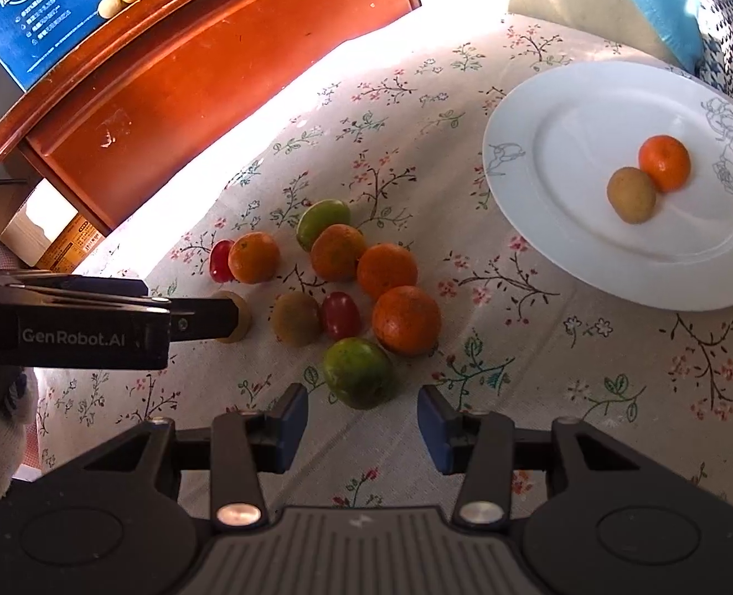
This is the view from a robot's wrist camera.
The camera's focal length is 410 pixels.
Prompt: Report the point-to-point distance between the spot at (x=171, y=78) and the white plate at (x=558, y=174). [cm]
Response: 34.0

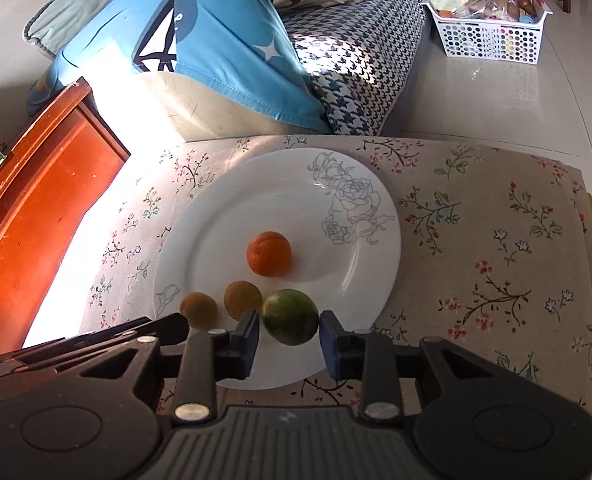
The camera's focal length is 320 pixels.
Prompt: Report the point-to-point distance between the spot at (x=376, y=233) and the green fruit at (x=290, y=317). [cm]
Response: 9.9

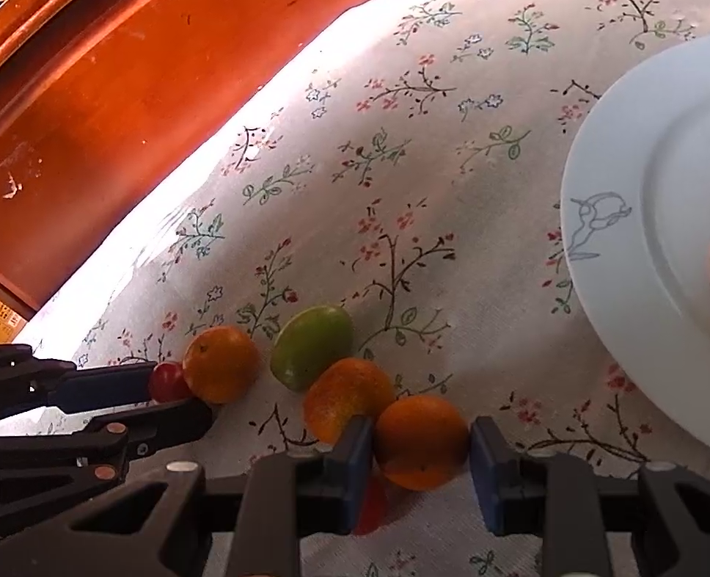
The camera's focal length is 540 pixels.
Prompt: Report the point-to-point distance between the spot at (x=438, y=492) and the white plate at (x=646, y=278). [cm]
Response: 9.7

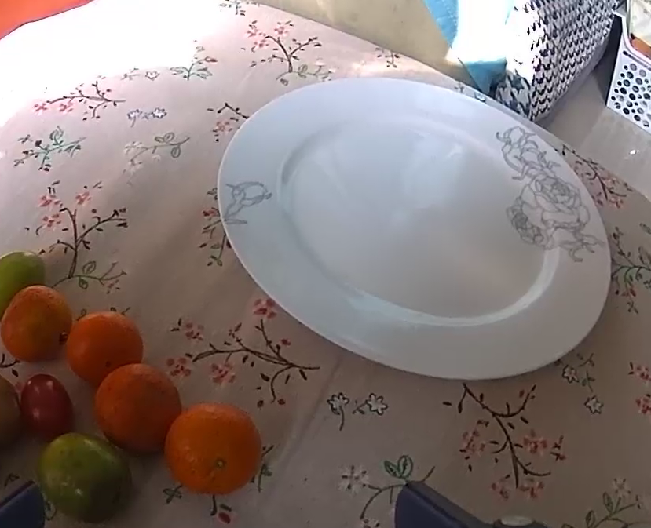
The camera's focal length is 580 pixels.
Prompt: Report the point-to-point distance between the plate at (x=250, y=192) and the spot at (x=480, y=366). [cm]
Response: 13.3

